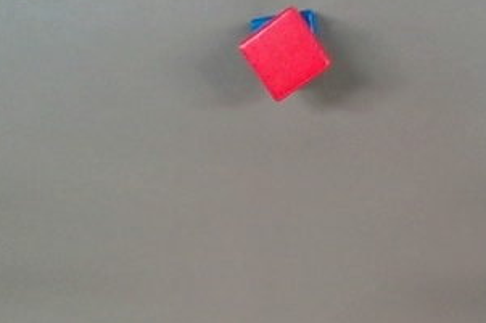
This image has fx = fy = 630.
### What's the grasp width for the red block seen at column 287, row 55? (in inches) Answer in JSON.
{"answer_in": 1.9}

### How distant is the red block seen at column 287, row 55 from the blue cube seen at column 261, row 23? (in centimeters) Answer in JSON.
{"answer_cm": 5.9}

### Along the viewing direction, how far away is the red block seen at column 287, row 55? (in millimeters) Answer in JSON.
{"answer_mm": 449}

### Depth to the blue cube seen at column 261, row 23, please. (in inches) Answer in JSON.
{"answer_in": 19.2}

